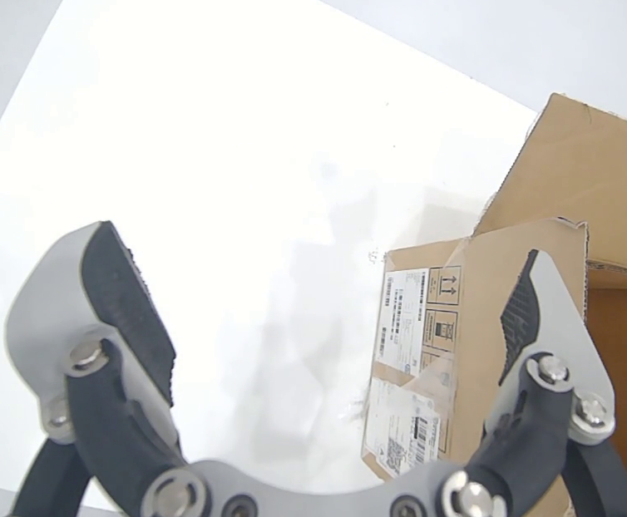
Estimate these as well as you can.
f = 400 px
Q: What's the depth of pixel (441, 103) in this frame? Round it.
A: 20 inches.
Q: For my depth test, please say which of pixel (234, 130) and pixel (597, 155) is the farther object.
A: Pixel (234, 130).
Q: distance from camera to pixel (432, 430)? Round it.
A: 12 inches.
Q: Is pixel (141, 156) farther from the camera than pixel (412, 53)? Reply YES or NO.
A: NO.
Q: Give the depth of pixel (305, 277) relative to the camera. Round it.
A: 17 inches.
